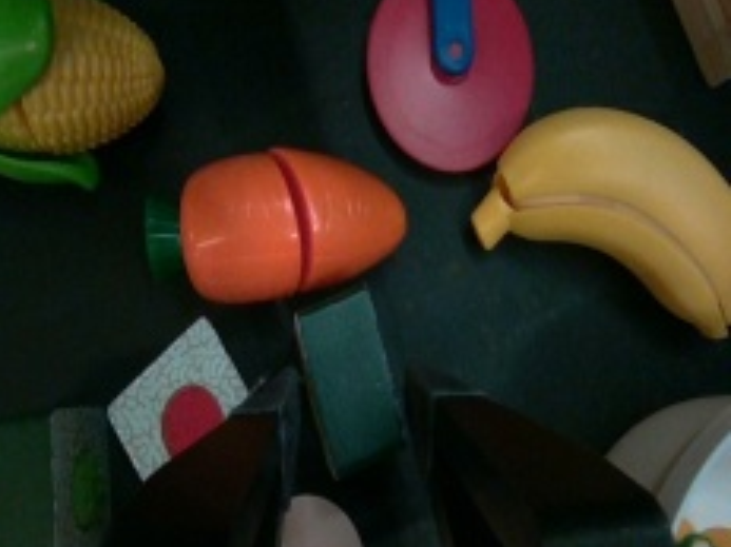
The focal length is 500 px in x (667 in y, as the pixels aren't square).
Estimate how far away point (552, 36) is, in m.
0.174
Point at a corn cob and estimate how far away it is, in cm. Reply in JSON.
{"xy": [33, 58], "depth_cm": 13.3}
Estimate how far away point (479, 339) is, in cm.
16.1
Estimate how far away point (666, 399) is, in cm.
16.1
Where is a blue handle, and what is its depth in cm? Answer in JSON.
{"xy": [450, 58], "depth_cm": 15.5}
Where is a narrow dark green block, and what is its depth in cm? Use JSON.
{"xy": [340, 377], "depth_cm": 13.0}
